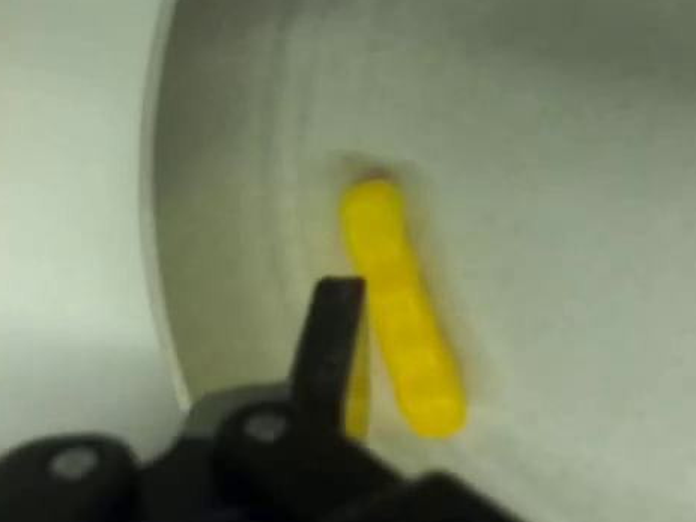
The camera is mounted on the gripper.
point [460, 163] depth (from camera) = 8.5 in
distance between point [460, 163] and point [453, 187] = 0.2 in
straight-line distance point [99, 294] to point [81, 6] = 2.3 in
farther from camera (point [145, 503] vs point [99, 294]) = Point [99, 294]
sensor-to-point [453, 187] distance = 8.5 in
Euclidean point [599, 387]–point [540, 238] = 1.3 in
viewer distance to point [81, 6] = 8.7 in
